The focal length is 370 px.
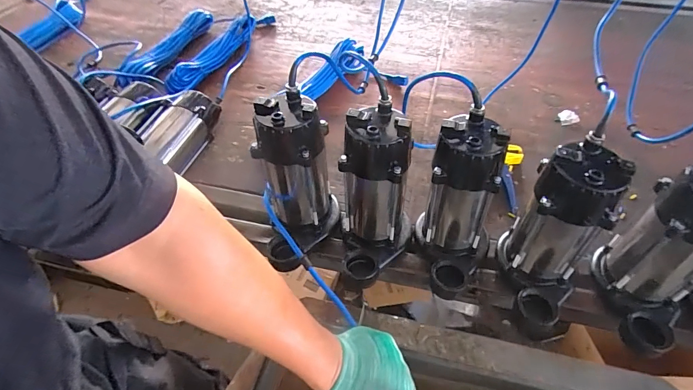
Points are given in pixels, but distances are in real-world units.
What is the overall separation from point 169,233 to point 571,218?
419 millimetres

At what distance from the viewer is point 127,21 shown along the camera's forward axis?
3.773ft

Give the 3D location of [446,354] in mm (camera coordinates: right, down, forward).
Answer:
(139, 219, 499)

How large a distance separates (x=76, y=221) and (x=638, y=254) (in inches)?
24.57

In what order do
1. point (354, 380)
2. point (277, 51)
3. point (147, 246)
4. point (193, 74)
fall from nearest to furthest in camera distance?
point (147, 246) < point (354, 380) < point (193, 74) < point (277, 51)

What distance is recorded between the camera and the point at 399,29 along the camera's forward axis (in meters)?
1.046

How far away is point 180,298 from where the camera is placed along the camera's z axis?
0.313 m

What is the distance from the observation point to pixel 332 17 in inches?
43.67

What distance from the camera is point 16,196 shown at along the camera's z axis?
8.83 inches

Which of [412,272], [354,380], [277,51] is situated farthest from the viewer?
[277,51]

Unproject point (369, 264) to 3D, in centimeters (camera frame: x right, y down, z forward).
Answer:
(3.9, 11.2, 59.0)

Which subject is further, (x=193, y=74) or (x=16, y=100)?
(x=193, y=74)

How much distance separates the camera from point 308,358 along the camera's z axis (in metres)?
0.379

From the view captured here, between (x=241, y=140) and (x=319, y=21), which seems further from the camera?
(x=319, y=21)

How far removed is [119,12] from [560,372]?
1.515 m

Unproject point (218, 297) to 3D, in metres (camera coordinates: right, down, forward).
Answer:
(-0.105, 0.084, 0.313)

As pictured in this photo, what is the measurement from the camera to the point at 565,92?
823 mm

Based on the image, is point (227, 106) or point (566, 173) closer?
point (566, 173)

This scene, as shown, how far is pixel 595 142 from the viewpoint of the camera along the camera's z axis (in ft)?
1.327

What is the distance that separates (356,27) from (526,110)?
0.549 m

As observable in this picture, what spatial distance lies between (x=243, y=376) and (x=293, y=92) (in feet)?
1.258

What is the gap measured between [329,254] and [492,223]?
0.293 meters

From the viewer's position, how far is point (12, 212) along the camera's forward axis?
0.226 meters
